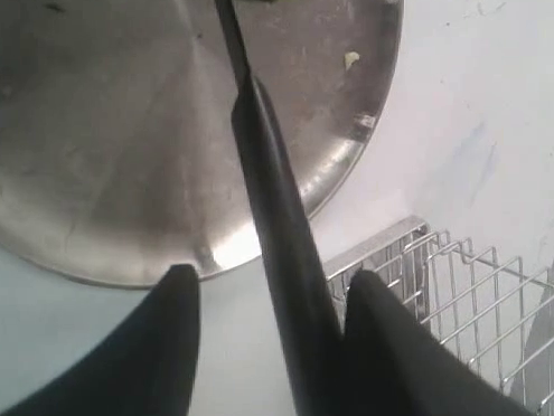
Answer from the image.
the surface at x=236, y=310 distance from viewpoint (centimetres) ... 33.9
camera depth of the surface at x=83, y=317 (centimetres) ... 28.6
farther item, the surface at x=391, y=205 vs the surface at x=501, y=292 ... surface at x=501, y=292
